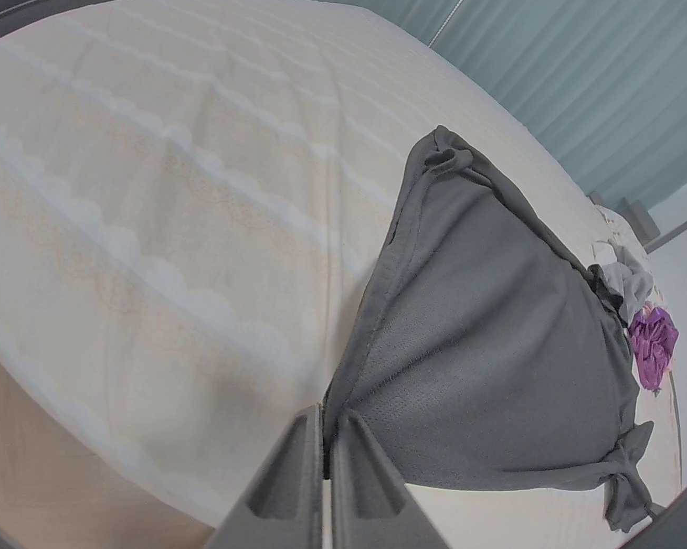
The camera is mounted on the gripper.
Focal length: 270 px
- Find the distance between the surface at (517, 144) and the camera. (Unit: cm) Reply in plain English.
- From where the picture was taken, the surface at (517, 144) is about 65 cm away.
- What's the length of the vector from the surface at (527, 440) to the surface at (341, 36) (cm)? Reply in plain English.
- distance from the surface at (527, 440) to the surface at (341, 36) is roughly 67 cm
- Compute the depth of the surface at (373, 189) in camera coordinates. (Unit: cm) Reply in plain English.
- The surface at (373, 189) lies at roughly 22 cm from the camera.
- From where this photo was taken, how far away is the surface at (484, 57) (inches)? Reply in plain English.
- The z-distance from the camera to the surface at (484, 57) is 43 in.
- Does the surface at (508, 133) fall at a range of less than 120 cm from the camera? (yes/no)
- Yes
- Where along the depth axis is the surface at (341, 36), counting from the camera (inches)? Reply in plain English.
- Seen from the camera, the surface at (341, 36) lies at a depth of 17 in.
